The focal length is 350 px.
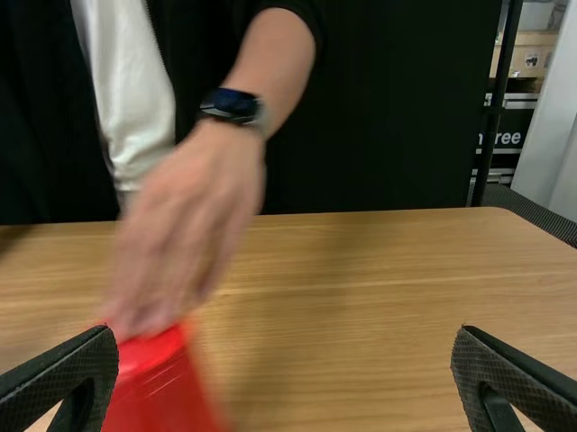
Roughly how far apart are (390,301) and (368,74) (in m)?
0.618

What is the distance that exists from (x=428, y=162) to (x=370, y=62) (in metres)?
0.309

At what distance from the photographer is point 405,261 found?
0.484 meters

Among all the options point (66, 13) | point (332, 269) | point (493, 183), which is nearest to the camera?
point (332, 269)

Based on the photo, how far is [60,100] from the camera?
1.915 ft

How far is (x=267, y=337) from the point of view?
1.157 feet

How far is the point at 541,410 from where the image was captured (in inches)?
2.48

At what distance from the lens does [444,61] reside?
0.842m

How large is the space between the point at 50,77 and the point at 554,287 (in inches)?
31.21

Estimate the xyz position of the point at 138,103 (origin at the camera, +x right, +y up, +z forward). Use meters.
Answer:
(-0.246, 0.194, 0.592)

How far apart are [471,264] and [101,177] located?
63.2 centimetres

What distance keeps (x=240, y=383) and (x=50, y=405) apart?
0.255m

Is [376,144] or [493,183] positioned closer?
[376,144]

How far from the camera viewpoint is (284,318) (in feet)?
1.243

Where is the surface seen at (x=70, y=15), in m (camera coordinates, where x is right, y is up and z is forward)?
(-0.327, 0.312, 0.534)

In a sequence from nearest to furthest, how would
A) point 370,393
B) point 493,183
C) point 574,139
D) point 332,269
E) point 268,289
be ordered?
1. point 370,393
2. point 268,289
3. point 332,269
4. point 574,139
5. point 493,183

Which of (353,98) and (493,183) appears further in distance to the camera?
(493,183)

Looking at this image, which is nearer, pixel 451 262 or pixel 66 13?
pixel 451 262

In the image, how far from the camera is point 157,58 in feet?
1.888

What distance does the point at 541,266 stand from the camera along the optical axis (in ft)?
1.518

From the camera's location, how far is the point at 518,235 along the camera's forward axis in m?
0.547

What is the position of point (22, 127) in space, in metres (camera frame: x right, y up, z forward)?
(-0.455, 0.159, 0.606)

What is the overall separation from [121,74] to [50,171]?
0.758 ft
